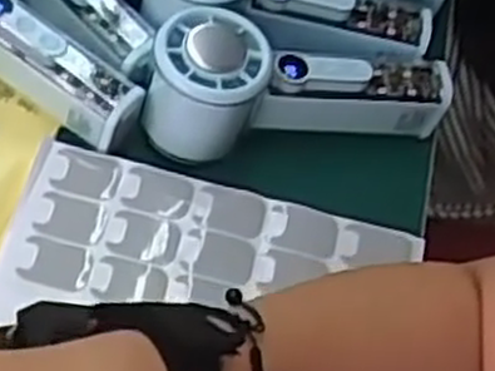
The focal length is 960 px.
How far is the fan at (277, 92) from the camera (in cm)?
50.1
